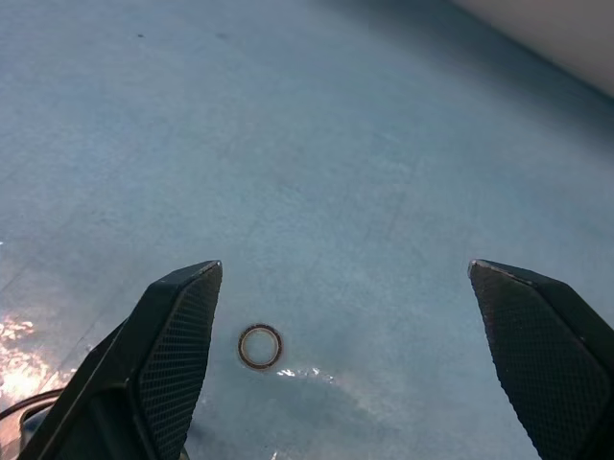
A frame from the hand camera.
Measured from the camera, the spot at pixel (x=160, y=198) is 196 millimetres away.
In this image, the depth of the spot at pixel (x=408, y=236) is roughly 229 millimetres.
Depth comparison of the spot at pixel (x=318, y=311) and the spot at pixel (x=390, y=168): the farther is the spot at pixel (x=390, y=168).
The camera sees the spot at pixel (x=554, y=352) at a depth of 70 millimetres.
